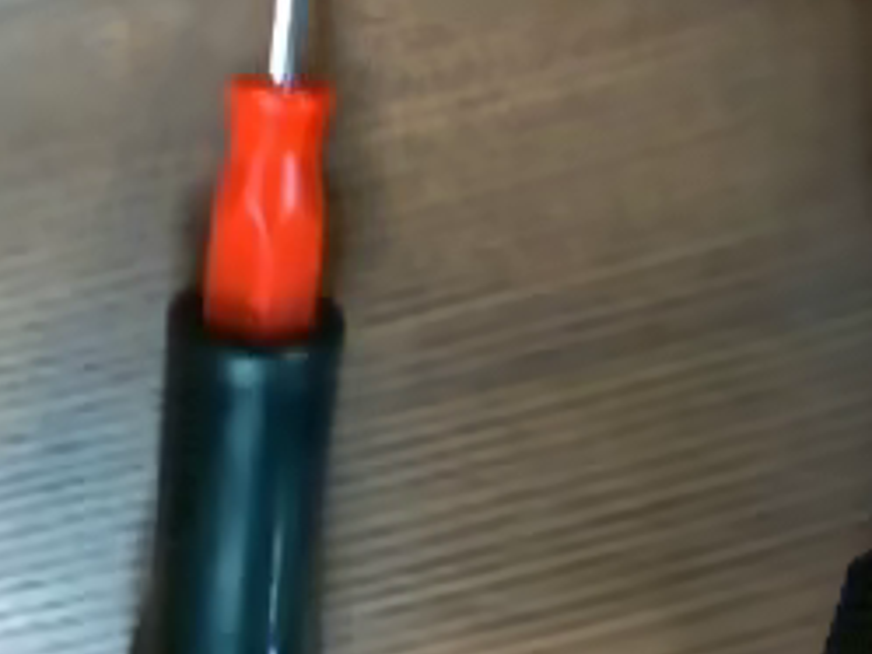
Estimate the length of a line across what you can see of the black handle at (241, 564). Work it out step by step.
Actual size ≈ 1.7 cm
Edges: (151, 560), (316, 569)
Size in the image = √((316 - 151)² + (569 - 560)²) = 165 px
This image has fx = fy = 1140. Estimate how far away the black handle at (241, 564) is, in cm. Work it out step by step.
Depth = focal length × actual size / size in the image = 1140 × 1.7 / 165 = 11.7 cm
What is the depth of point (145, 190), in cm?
11.9
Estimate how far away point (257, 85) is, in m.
0.105
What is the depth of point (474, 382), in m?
0.129
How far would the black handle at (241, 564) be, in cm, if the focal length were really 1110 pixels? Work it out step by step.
Depth = focal length × actual size / size in the image = 1110 × 1.7 / 165 = 11.4 cm
